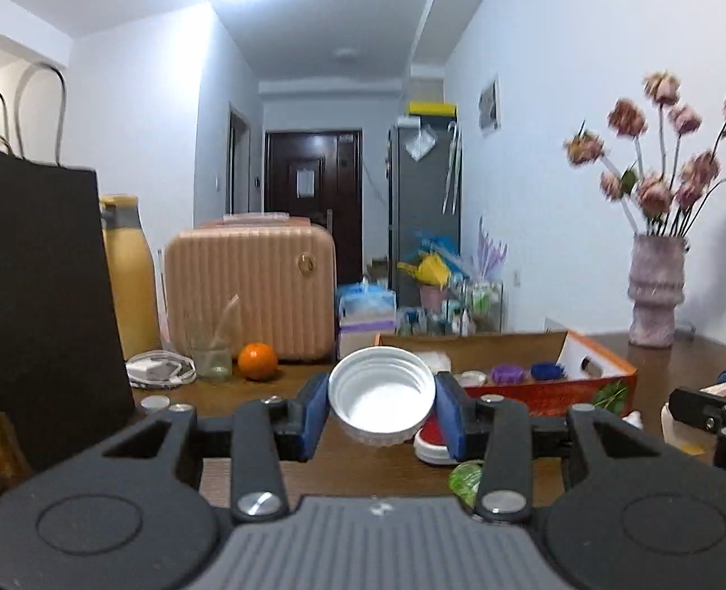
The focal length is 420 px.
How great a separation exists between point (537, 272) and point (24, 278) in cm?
190.3

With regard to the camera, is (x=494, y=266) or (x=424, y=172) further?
(x=424, y=172)

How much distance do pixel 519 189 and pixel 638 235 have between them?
134.3cm

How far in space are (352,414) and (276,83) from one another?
4996 mm

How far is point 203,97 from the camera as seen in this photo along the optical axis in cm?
266.1

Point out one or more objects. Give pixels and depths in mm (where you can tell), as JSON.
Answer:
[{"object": "white jar lid", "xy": [382, 393], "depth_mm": 148}, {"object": "red-and-white lid", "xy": [434, 441]}]

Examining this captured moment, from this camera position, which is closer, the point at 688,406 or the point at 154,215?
the point at 688,406

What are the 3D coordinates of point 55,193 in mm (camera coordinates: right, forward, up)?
(-332, 350, 104)

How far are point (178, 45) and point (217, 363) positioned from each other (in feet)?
9.622

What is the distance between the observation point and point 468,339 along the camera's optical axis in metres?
0.653

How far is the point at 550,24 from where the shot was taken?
1.408 metres

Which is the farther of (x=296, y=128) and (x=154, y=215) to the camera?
(x=296, y=128)

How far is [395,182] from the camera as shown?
3.190 meters

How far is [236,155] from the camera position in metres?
3.893

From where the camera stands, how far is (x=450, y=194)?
3204 mm

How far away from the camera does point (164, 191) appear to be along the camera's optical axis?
266.0cm

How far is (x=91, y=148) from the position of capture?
257.8 cm

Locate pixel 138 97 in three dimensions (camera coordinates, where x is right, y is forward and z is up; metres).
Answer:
(-1.697, 2.547, 1.441)
